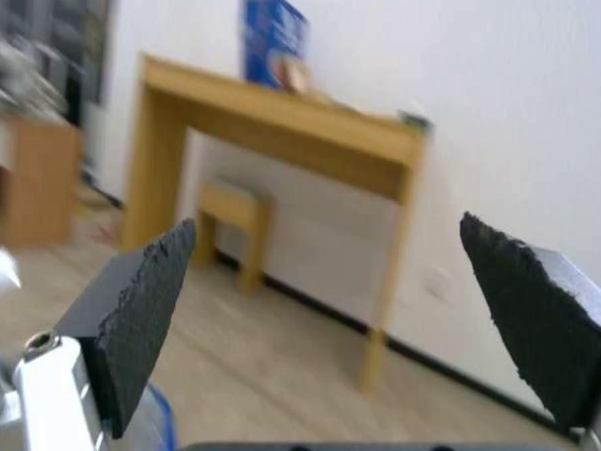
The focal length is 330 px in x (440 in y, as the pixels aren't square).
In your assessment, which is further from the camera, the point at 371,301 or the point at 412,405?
the point at 371,301

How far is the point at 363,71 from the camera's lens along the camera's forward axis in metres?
1.701

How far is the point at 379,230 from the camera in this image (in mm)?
1740

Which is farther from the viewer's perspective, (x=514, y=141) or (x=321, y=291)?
(x=321, y=291)

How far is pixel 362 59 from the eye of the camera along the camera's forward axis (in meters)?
1.697

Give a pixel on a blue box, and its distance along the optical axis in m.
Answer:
(273, 40), 1.458 m

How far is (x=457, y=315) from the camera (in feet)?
5.200

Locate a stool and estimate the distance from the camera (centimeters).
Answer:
(236, 221), 173.4 centimeters

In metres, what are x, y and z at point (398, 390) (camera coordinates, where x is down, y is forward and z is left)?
(0.530, 1.389, -0.422)

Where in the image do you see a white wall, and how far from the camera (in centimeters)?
(516, 122), 145.4 centimeters

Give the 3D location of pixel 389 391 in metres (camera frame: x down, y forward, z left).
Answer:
(0.525, 1.370, -0.377)

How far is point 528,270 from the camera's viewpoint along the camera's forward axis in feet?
0.294

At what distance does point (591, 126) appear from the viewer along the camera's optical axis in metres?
1.349

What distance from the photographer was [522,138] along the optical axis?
57.08 inches

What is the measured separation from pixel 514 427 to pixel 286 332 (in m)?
1.032

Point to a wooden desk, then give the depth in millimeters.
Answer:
[283,122], 1375 millimeters

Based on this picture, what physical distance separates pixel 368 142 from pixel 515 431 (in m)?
1.099

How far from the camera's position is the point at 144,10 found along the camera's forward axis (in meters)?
2.322

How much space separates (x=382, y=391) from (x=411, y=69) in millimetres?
1145

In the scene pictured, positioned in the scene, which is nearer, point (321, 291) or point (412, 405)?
point (412, 405)

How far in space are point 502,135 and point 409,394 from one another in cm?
97.0
